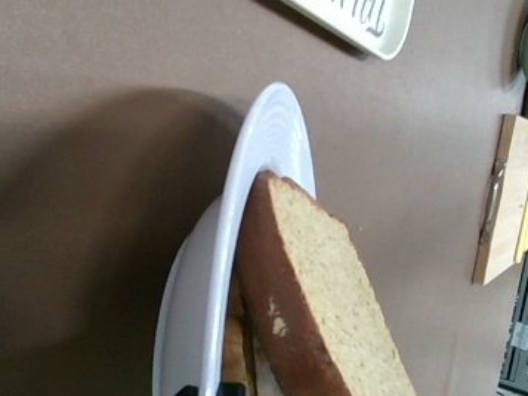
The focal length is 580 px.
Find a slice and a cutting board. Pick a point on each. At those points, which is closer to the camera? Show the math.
Slice: pixel (323, 337), depth ≈ 15.9 cm
Cutting board: pixel (510, 198), depth ≈ 84.0 cm
Depths: 15.9 < 84.0
Closer to the camera: slice
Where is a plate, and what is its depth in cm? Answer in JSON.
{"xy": [274, 138], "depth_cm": 19.1}
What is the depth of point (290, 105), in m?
0.200
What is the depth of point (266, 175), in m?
0.175
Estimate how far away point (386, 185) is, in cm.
44.3
